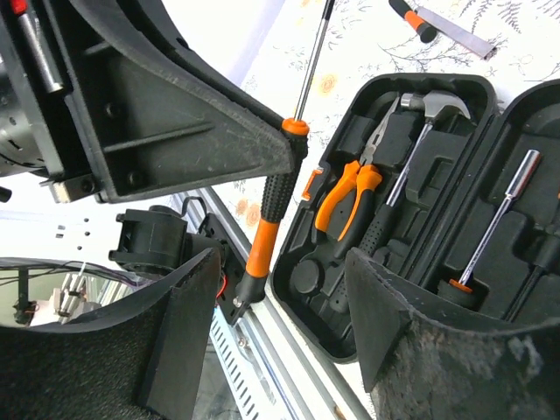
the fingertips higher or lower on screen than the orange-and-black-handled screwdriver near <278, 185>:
lower
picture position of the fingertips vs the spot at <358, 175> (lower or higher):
lower
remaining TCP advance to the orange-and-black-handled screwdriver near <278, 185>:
1.7 cm
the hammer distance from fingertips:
21.2 cm
